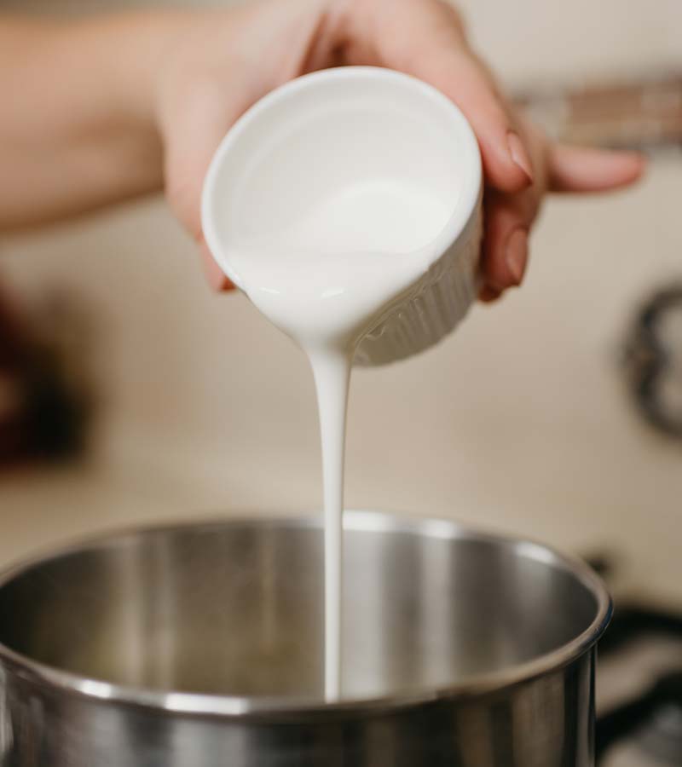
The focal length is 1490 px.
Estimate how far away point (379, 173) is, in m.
0.390
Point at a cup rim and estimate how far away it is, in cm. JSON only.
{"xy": [314, 82], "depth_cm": 37.9}
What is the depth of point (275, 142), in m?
0.389
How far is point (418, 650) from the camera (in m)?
0.413
